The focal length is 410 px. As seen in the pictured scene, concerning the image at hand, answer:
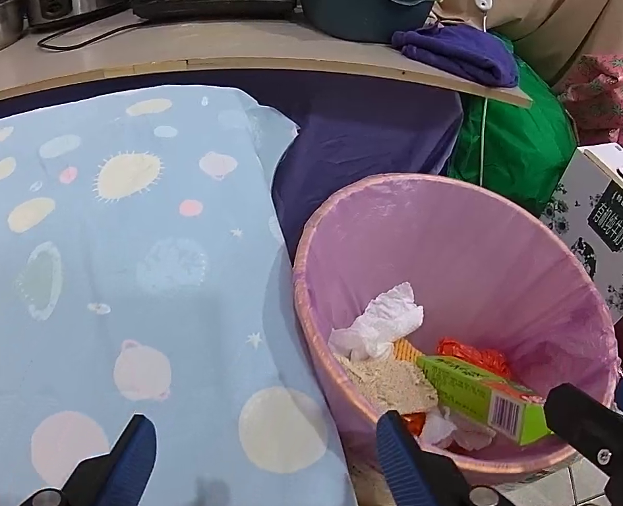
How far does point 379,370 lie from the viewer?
32.5cm

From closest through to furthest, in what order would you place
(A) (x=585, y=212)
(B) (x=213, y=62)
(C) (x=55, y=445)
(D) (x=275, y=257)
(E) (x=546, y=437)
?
1. (C) (x=55, y=445)
2. (E) (x=546, y=437)
3. (D) (x=275, y=257)
4. (B) (x=213, y=62)
5. (A) (x=585, y=212)

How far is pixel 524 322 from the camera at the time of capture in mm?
335

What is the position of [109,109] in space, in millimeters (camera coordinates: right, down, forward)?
(-232, -180, 419)

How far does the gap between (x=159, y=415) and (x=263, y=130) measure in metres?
0.41

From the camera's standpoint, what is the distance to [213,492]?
0.17 m

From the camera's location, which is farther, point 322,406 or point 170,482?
point 322,406

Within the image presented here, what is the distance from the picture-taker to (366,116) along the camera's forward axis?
0.66m

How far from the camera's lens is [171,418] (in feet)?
0.65

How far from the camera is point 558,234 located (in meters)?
0.72

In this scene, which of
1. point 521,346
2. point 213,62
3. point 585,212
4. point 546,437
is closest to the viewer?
point 546,437

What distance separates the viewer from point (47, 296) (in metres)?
0.24

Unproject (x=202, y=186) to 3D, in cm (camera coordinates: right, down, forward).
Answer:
(-9.2, -5.9, 33.5)

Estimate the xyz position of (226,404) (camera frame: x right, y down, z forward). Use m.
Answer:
(-0.046, 0.083, 0.209)

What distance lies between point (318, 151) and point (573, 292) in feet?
1.64

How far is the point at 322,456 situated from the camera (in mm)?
197

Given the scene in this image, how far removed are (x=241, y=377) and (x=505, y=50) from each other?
67.0 centimetres

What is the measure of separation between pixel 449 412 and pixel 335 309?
125 mm

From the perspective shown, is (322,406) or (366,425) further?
(322,406)

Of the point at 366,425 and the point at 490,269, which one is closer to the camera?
the point at 366,425

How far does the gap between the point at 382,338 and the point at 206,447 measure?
0.20 m

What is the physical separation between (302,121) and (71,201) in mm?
431

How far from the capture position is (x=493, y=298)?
1.177 feet
